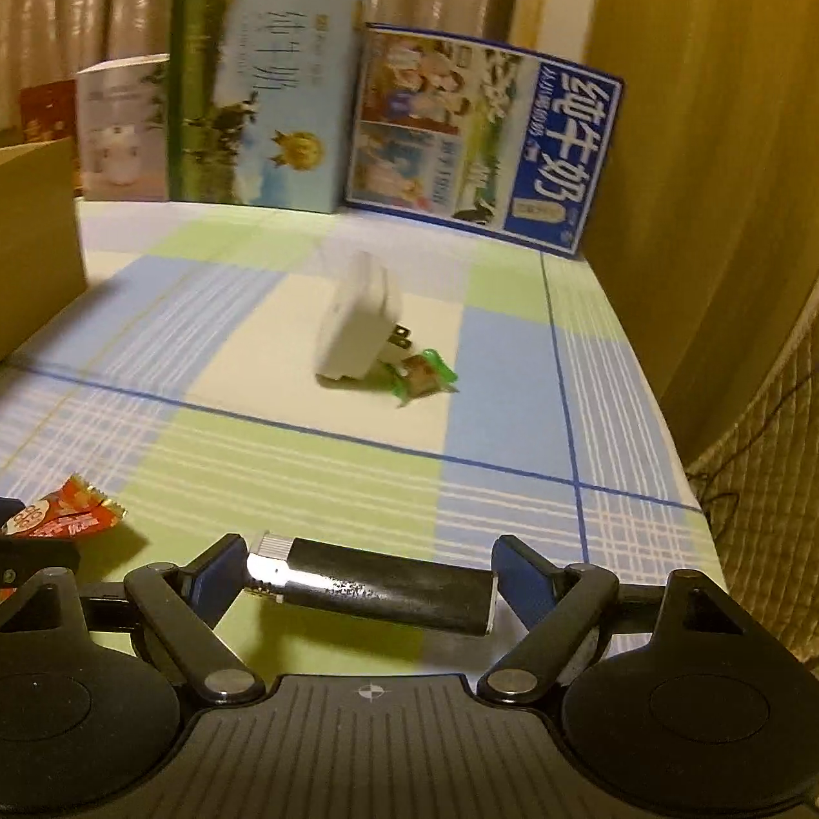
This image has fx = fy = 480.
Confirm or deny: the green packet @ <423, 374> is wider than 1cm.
yes
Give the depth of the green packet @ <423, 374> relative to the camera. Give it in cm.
It's about 28.3cm away.
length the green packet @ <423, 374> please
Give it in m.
Roughly 0.036m at its longest.
